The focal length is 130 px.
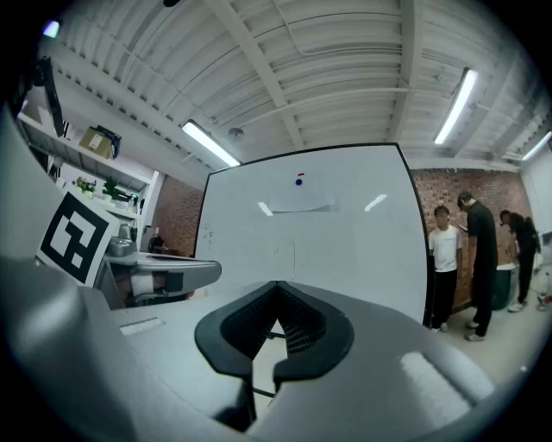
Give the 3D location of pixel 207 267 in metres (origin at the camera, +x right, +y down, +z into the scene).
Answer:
(-0.079, 0.055, 0.135)

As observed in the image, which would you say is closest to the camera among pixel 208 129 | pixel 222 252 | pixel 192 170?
pixel 222 252

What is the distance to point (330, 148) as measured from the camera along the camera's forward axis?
1.835 ft

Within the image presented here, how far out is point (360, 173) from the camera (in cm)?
48.7

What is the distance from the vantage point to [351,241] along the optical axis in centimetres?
44.5

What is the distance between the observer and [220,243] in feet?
2.069

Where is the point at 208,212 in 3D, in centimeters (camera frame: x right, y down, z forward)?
(-39.7, -3.7, 70.8)

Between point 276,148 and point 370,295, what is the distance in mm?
2264

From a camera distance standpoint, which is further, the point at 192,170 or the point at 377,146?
the point at 192,170

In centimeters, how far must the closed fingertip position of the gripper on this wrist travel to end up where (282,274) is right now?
43.2

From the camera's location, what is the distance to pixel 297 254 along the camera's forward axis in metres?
0.504

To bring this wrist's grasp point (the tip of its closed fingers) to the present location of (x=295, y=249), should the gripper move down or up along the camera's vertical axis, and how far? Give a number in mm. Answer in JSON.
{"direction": "down", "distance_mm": 71}

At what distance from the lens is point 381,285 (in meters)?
0.365

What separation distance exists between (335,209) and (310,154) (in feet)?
0.976

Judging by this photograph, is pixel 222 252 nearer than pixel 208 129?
Yes

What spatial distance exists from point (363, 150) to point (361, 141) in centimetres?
176.7

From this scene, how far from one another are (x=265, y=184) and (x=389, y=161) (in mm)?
604

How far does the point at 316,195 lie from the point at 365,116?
5.867 ft

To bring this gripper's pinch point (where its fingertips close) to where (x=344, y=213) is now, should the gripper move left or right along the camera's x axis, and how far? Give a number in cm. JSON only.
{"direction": "right", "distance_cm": 27.7}

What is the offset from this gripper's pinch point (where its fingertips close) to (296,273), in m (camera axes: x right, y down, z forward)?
(0.086, 0.160, 0.380)

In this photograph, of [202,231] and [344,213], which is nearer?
[344,213]

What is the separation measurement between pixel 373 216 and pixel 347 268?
0.228 metres

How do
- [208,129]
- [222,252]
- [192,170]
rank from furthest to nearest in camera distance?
[192,170], [208,129], [222,252]

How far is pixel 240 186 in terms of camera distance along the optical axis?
67.9cm

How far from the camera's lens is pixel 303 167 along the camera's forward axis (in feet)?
1.921

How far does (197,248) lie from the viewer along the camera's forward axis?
67.3 centimetres

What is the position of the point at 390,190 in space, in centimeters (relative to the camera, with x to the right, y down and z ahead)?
(47.0, -11.9, 42.8)
